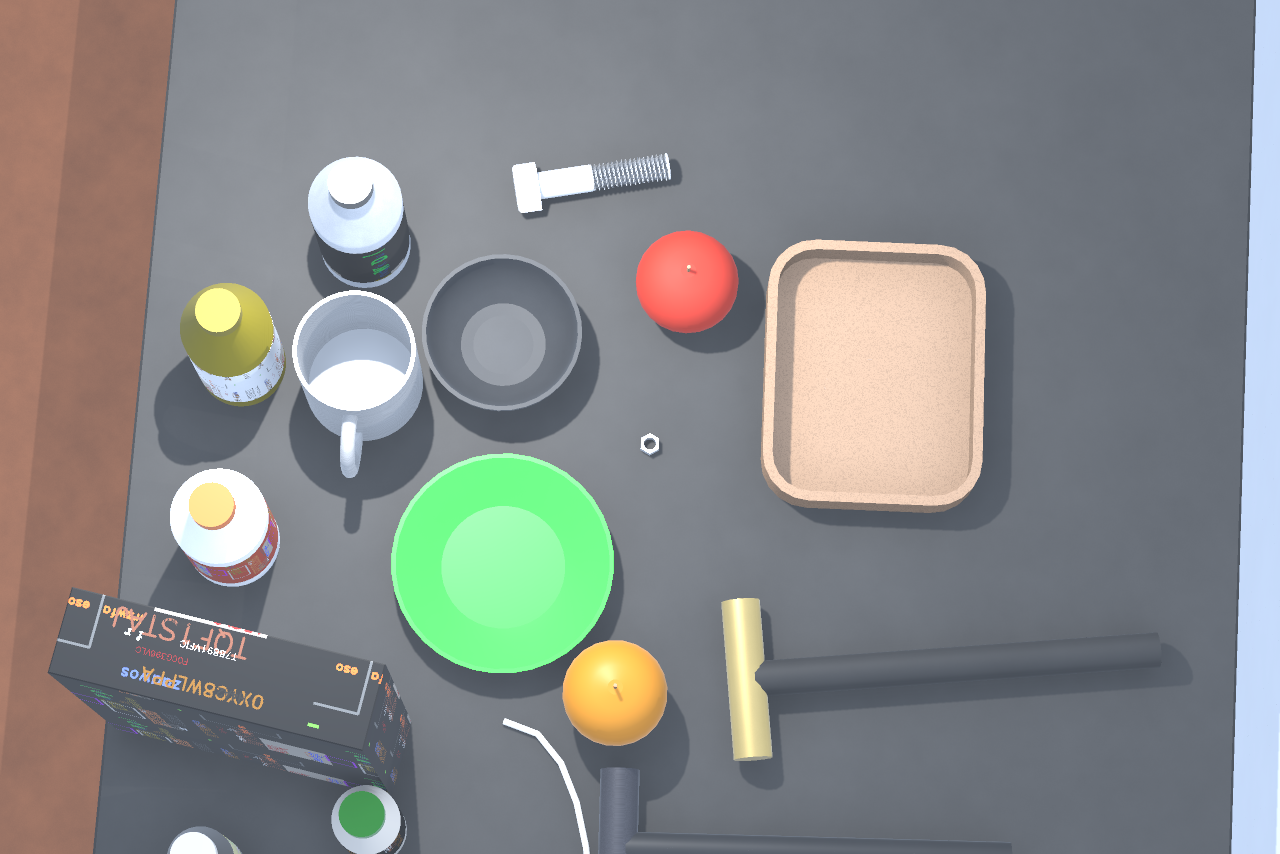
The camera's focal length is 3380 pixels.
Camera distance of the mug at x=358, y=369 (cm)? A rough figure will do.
239 centimetres
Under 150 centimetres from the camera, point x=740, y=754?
No
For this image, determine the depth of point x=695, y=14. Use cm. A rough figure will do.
245 centimetres
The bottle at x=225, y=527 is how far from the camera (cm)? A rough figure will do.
224 centimetres
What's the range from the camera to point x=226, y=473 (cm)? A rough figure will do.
227 centimetres
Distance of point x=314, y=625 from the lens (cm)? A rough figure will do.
236 centimetres
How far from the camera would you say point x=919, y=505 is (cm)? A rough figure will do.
235 centimetres
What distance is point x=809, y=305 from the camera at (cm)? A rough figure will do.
241 centimetres
